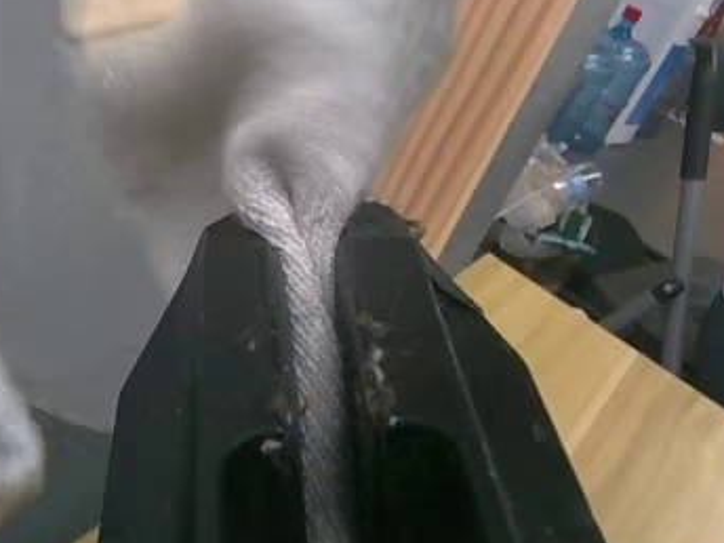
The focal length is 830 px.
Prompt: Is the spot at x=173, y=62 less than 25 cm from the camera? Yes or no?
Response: Yes.

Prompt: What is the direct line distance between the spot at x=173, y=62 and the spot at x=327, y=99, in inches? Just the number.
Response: 0.9

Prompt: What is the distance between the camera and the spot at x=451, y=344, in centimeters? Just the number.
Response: 7.2

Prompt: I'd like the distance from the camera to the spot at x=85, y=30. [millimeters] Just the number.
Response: 103

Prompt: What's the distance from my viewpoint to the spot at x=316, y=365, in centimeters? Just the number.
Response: 7.6

